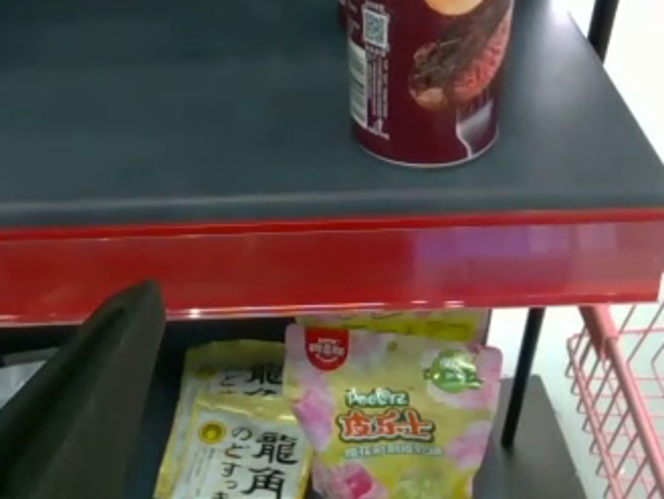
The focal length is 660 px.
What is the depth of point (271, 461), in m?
0.670
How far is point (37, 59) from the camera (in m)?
0.368
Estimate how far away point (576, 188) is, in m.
0.283
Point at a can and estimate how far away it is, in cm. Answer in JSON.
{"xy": [430, 9], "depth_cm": 23.7}
